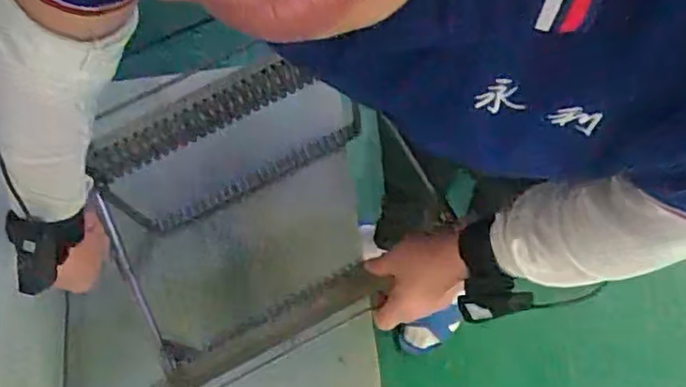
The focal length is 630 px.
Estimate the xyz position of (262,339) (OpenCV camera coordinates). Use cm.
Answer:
(-12.0, 21.7, 93.9)

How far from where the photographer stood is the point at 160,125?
0.809 m

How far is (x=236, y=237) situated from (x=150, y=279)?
14.2 centimetres

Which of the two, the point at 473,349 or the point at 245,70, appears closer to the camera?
the point at 245,70

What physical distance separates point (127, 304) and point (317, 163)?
355 mm

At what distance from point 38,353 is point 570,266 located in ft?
2.283

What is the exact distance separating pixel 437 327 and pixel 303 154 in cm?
56.0

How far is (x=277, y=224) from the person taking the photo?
0.994 metres

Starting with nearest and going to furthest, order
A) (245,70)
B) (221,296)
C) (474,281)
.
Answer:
(474,281), (245,70), (221,296)

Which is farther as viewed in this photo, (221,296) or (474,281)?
(221,296)

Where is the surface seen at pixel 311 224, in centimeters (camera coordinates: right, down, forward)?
(-5.0, 4.8, 99.5)

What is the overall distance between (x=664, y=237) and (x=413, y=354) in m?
1.030

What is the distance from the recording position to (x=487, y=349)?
4.455ft

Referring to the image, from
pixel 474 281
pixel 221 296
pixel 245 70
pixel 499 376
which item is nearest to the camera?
pixel 474 281

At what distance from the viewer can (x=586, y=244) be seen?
48.9cm

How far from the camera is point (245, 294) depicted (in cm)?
95.9

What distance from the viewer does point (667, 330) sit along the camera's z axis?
4.587 feet

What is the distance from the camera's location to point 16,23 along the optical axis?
0.435 meters

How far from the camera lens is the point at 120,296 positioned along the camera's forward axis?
0.897 metres

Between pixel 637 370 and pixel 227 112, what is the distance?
3.494ft

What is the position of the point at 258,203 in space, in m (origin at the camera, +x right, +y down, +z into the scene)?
(-0.134, 0.016, 1.001)

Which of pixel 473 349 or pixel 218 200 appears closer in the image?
pixel 218 200

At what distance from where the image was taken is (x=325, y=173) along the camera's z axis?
101.0cm
